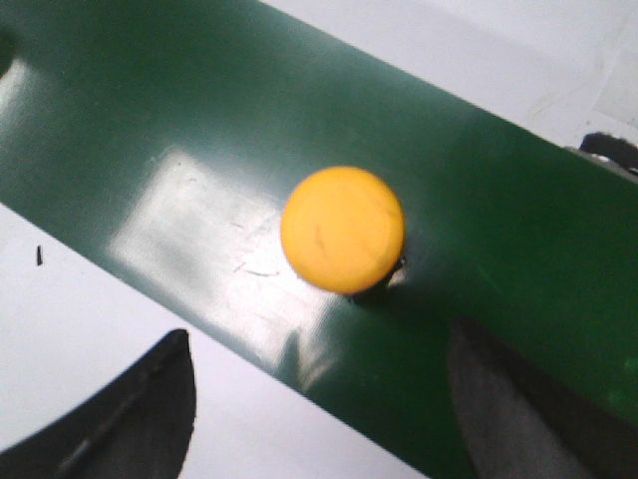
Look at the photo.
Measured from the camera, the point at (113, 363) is 298 millimeters away.
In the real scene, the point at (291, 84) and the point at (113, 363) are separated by 197 millimeters, point to point.
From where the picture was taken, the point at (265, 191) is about 228 millimeters away.
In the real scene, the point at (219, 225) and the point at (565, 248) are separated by 151 millimeters, point to point.
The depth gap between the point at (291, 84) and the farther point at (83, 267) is 76 millimeters.
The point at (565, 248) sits 208 millimeters from the camera.
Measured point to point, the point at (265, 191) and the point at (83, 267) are 153 millimeters apart.
